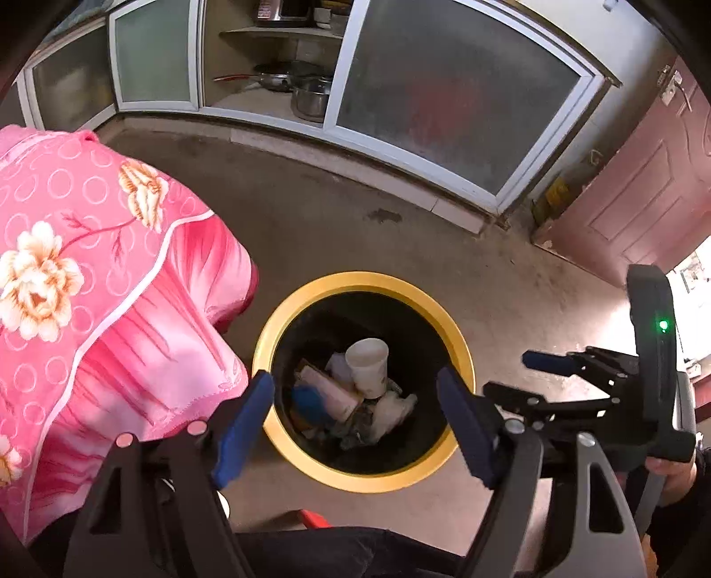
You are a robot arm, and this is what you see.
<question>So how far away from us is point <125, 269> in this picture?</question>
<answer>0.098 m.</answer>
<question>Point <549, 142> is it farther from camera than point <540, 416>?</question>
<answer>Yes.</answer>
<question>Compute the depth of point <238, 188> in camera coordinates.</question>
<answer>0.743 m.</answer>
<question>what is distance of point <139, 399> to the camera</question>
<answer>0.122 m.</answer>
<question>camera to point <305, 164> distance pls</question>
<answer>0.851 m.</answer>
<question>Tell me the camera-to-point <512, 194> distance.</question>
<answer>0.675 m.</answer>
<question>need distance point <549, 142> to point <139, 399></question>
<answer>0.888 m.</answer>
